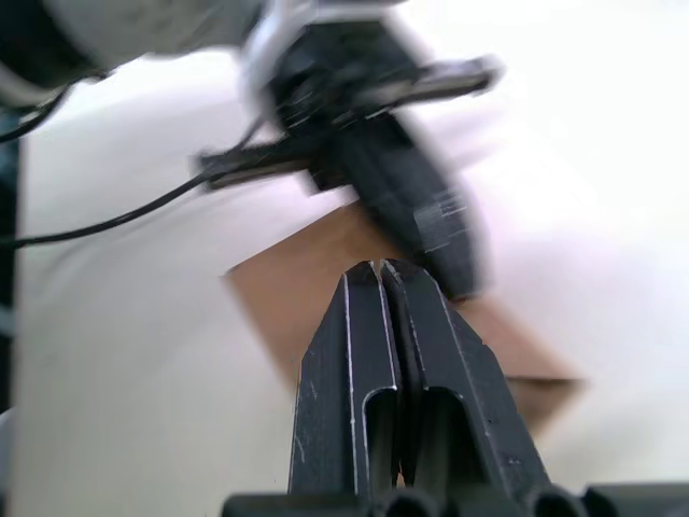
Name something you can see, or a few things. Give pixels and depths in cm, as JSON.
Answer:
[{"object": "box", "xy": [285, 296], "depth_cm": 13.3}]

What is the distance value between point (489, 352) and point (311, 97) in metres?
0.102

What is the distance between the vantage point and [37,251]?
0.814ft

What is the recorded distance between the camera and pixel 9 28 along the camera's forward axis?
0.159 m

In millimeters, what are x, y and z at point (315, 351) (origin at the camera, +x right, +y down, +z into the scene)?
(-5, 16, 69)

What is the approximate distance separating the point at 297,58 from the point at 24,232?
221 mm

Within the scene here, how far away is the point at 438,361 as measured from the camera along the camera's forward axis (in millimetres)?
64

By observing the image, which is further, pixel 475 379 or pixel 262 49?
pixel 262 49

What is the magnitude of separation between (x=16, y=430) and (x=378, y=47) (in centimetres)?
22.6

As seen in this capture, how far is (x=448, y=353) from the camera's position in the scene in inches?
2.59

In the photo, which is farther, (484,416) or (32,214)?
(32,214)

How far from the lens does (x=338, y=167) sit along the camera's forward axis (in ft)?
0.469

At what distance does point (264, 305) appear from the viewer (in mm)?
133

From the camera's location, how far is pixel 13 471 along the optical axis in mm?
179

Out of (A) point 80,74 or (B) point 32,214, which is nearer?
(A) point 80,74

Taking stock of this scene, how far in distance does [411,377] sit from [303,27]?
0.114 metres

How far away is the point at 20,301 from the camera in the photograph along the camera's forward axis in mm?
229

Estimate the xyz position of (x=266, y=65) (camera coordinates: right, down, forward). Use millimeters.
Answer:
(-26, -62, 137)
